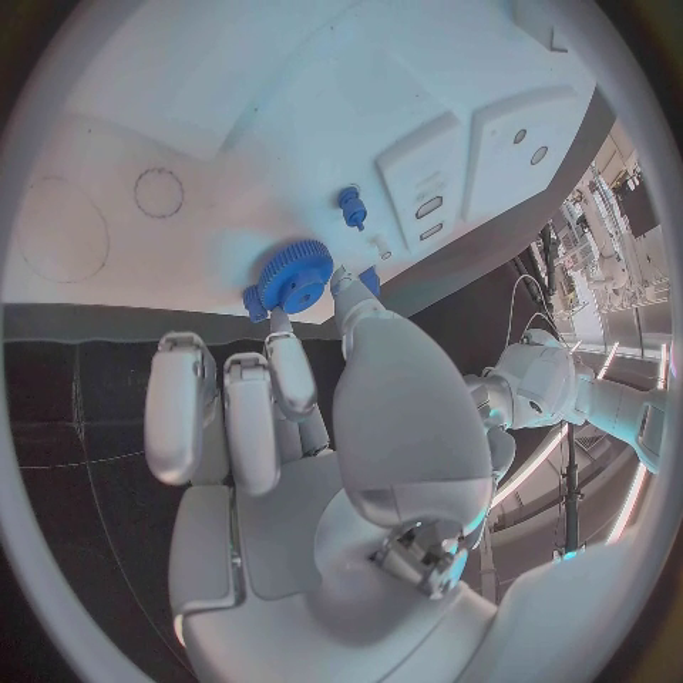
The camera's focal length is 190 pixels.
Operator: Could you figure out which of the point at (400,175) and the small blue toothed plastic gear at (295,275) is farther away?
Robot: the small blue toothed plastic gear at (295,275)
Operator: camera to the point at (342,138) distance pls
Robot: 71 millimeters
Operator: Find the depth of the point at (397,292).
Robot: 329 millimeters
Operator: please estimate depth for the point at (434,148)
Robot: 80 millimeters
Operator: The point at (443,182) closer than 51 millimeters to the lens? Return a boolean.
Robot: false
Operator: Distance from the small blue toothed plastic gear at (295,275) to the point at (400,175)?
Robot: 86 millimeters
